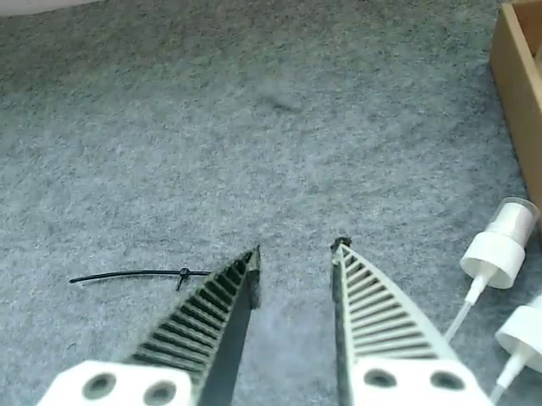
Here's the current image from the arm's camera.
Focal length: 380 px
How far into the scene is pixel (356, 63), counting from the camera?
Approximately 27.9 cm.
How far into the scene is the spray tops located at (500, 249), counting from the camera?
Approximately 17.1 cm.
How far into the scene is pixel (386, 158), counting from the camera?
Approximately 23.2 cm.
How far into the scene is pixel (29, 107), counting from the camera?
Approximately 34.7 cm.
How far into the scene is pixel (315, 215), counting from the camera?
Approximately 22.4 cm.
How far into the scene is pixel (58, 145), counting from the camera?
Approximately 31.1 cm.
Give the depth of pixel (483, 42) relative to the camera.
Approximately 26.1 cm.
